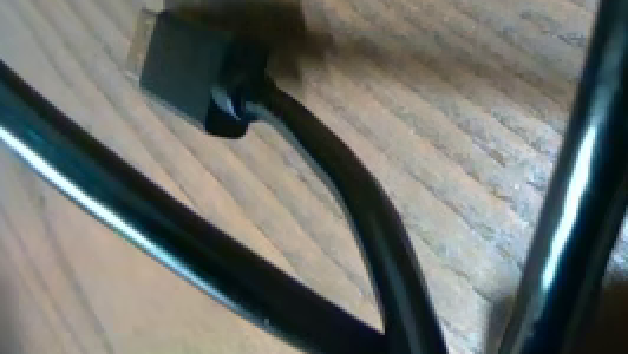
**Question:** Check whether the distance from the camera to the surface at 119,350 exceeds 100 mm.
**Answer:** Yes

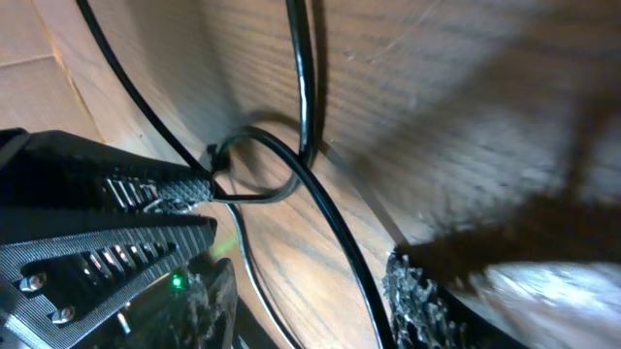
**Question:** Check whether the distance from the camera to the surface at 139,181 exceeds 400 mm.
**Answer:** No

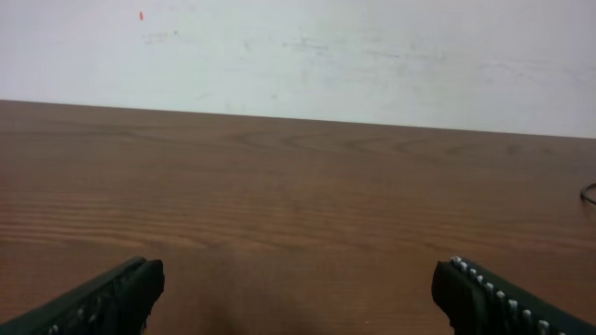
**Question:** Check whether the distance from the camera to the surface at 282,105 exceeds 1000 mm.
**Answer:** No

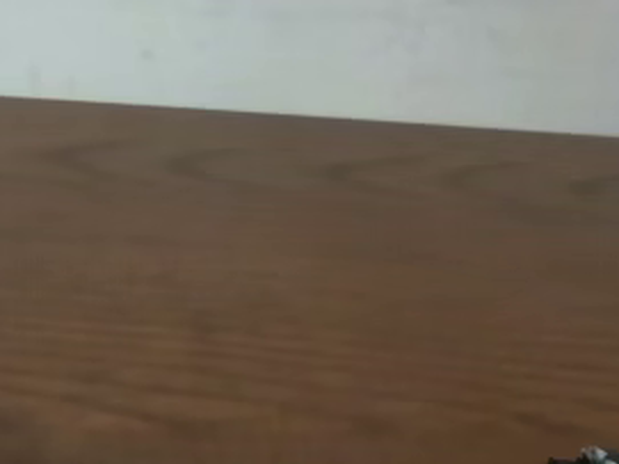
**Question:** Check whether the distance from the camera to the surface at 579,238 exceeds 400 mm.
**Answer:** Yes

